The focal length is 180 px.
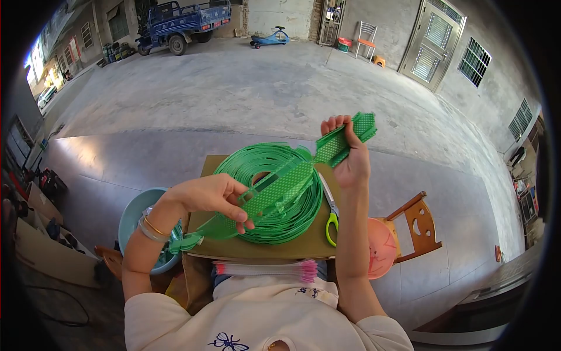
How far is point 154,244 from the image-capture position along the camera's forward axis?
0.763ft

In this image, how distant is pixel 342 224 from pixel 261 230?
0.634 feet

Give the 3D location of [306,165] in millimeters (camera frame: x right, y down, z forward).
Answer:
(45, -16, 264)

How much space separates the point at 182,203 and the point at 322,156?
21.9 cm

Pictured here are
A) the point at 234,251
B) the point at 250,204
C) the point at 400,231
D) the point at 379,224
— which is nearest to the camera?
the point at 250,204

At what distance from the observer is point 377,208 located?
1.059 metres

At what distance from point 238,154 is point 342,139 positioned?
35.1 cm

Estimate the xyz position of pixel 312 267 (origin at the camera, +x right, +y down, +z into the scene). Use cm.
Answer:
(9.2, 22.7, 39.9)

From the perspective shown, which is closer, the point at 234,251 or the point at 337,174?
the point at 337,174

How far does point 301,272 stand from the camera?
0.390 metres

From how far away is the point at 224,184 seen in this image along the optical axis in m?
0.251

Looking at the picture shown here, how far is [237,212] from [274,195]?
5.8 centimetres

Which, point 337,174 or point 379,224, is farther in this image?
point 379,224

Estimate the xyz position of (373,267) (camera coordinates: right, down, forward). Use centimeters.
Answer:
(40.0, 37.3, 58.6)

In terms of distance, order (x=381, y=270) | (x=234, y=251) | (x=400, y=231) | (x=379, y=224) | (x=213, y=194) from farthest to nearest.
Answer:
(x=400, y=231)
(x=379, y=224)
(x=381, y=270)
(x=234, y=251)
(x=213, y=194)

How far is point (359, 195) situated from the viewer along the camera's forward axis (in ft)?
0.846

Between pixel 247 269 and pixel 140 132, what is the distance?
1643 mm

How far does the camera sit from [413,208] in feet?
1.872

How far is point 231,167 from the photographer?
512 mm

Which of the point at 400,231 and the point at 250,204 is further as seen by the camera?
the point at 400,231

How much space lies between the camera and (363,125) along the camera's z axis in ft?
0.892

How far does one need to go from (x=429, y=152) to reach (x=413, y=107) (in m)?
0.973

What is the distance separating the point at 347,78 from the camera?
6.892 feet
